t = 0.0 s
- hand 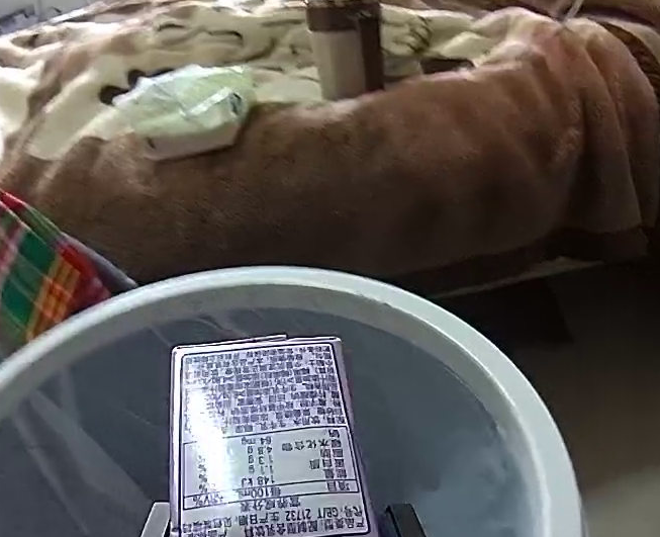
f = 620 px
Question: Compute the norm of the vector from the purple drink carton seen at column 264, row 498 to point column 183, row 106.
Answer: 20.9 inches

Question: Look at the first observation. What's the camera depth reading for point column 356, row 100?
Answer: 24.3 inches

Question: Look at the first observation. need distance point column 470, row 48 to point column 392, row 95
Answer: 8.1 inches

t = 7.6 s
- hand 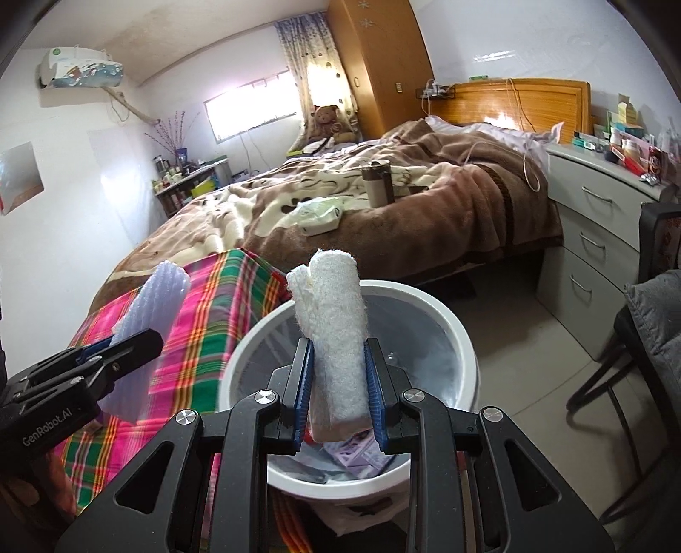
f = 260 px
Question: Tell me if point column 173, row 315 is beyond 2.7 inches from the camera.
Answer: Yes

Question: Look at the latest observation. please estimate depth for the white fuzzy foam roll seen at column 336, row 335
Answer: 4.6 inches

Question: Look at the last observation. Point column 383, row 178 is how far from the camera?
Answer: 24.9 inches

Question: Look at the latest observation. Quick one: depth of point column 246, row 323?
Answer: 14.2 inches

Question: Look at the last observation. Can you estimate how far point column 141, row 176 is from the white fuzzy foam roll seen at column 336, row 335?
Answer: 105.0 inches

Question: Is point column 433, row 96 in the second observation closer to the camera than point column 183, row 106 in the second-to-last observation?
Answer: No

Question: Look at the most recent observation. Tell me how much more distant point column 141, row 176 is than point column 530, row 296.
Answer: 39.9 inches

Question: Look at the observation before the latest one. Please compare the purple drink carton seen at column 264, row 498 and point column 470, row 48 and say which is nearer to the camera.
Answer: The purple drink carton seen at column 264, row 498

